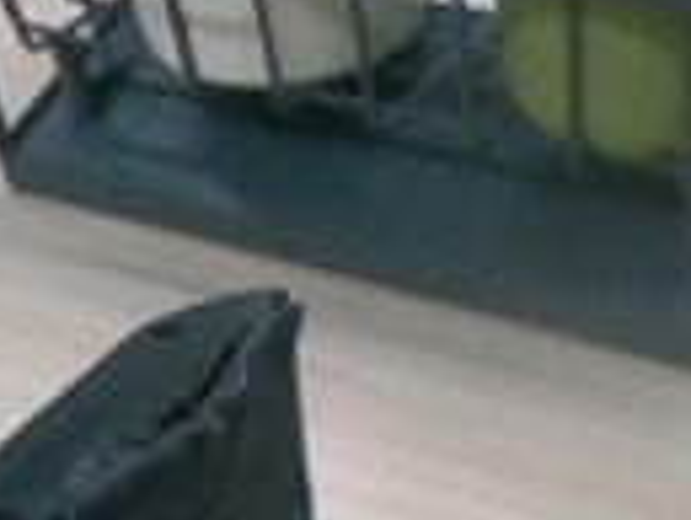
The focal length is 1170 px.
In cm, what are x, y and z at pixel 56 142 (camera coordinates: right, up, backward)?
(-7.9, 3.4, -36.8)

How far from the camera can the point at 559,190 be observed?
30.4 centimetres

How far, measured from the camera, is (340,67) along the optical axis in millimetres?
312

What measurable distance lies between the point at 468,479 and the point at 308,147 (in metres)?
0.117

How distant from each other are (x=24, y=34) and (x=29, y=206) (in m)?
0.053

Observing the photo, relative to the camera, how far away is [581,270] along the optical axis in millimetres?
288

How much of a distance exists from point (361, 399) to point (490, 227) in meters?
0.056

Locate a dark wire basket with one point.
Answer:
(399,201)

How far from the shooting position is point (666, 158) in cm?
26.5

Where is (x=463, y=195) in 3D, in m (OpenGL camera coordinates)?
(0.032, 0.017, -0.313)

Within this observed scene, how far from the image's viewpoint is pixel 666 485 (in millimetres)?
249

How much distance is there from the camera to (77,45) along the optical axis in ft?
1.202

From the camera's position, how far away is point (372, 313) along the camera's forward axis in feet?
1.020

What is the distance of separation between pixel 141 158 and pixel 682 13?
17.9 centimetres

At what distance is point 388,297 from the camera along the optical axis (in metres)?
0.315
